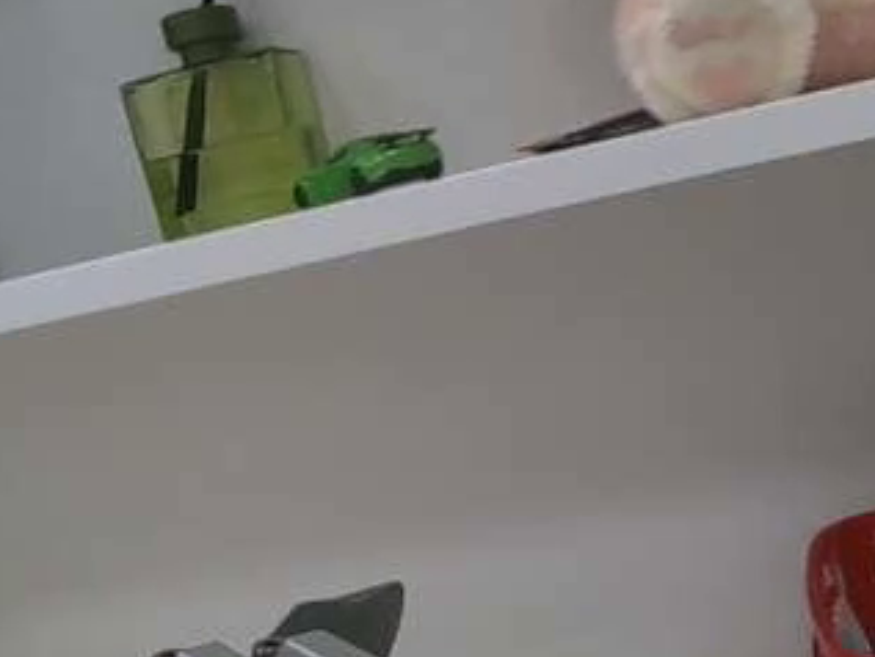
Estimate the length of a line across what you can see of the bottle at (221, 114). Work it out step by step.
Physical span ≈ 9.5 cm
Endpoints: (133, 137), (312, 92)
Apparent span = √((312 - 133)² + (137 - 92)²) = 185 px
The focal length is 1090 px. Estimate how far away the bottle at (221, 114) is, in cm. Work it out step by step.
Distance from the camera = focal length × physical span / apparent span = 1090 × 9.5 / 185 = 56.0 cm
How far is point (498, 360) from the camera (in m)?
0.61
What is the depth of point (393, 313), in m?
0.61
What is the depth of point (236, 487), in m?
0.64
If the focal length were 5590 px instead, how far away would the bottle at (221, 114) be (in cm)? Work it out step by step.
Distance from the camera = focal length × physical span / apparent span = 5590 × 9.5 / 185 = 287.1 cm
